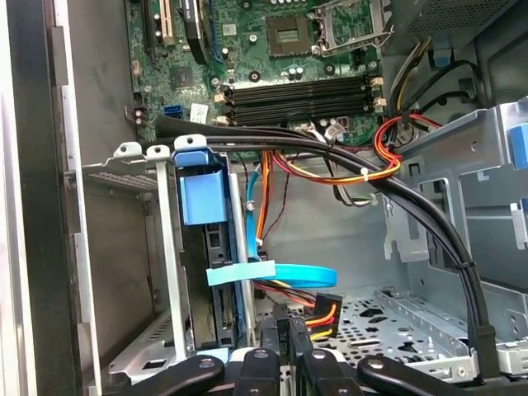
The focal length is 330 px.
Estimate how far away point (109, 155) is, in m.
0.25
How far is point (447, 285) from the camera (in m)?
0.25
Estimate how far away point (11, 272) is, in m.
0.33
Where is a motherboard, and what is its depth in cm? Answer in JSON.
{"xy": [220, 62], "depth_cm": 31.3}
